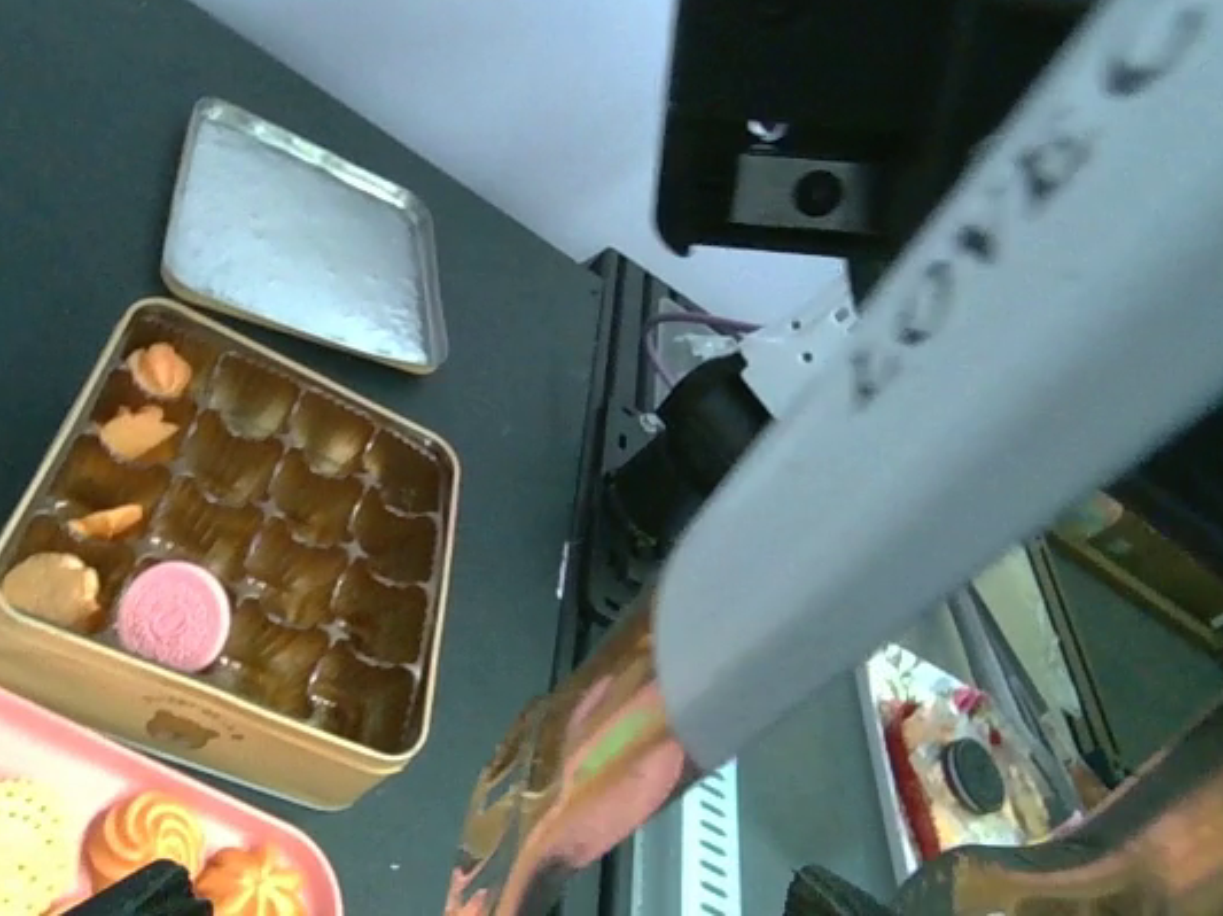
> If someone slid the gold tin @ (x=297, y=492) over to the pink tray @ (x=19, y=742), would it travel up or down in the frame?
down
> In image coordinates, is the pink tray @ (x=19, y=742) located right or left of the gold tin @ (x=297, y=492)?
left
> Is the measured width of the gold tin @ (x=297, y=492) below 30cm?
yes
